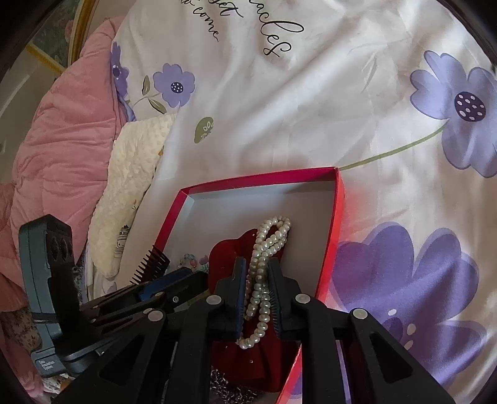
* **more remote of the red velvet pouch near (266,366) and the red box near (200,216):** the red box
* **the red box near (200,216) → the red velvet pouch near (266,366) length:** 187 mm
